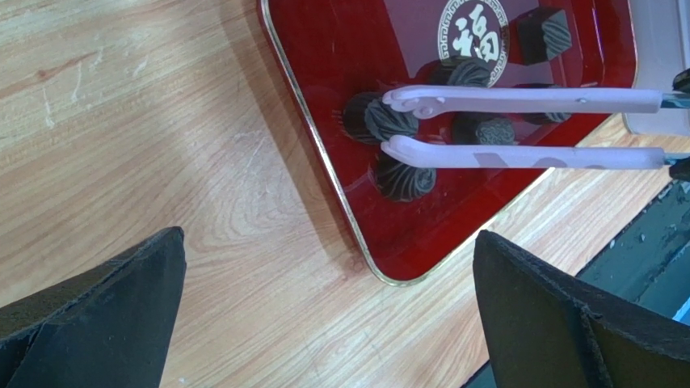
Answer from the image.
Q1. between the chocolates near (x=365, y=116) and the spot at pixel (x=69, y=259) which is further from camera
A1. The chocolates near (x=365, y=116)

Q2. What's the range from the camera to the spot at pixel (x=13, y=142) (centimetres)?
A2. 17 cm

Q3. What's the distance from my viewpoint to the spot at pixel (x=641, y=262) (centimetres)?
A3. 42 cm

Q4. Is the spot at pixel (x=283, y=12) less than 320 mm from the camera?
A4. Yes

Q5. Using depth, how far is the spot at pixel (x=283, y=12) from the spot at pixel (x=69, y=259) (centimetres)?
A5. 13 cm

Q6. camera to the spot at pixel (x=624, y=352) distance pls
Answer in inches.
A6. 3 in

